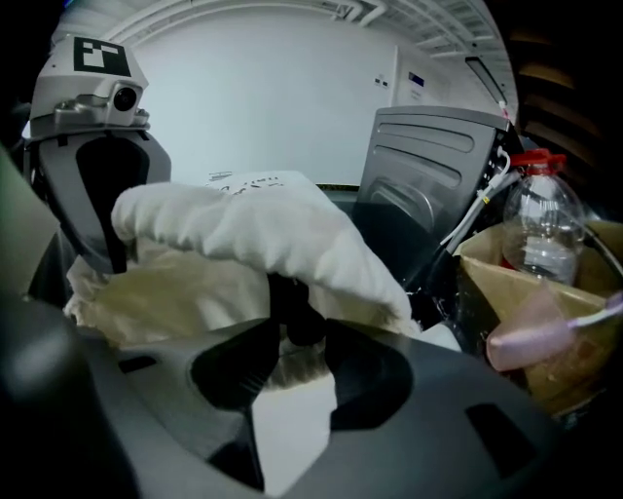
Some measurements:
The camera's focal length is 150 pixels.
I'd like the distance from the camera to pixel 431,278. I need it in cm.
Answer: Approximately 16.5 centimetres.
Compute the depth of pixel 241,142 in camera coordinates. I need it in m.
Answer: Approximately 1.360 metres.
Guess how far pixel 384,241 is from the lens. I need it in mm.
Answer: Approximately 221 millimetres.
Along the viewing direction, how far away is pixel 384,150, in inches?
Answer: Approximately 18.4 inches.
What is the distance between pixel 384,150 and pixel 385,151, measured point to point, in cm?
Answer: Approximately 0.6 centimetres.
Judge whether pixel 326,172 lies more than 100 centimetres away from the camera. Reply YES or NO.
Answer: YES.
